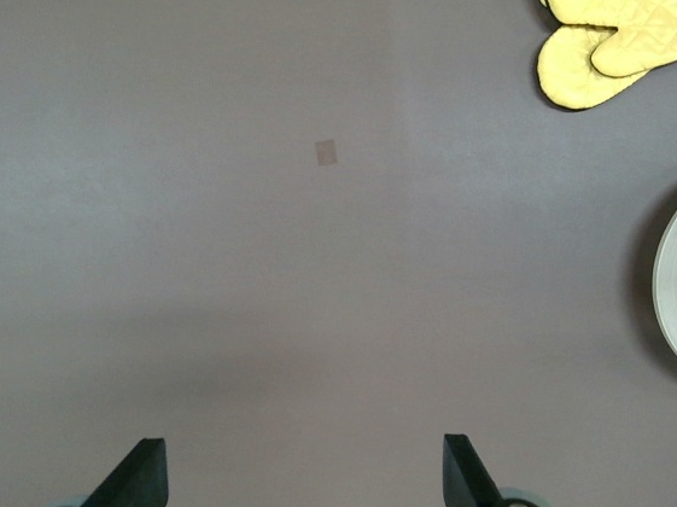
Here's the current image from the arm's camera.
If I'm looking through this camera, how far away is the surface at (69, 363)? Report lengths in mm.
Its depth is about 608 millimetres.
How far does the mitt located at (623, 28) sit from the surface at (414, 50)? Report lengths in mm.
Close to 235 millimetres.
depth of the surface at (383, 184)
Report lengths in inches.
22.8 inches or so.
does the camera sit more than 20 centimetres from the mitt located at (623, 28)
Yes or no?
yes
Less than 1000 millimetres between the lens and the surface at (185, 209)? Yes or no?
yes
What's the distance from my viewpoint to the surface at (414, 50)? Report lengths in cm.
The surface at (414, 50) sits about 56.8 centimetres away.
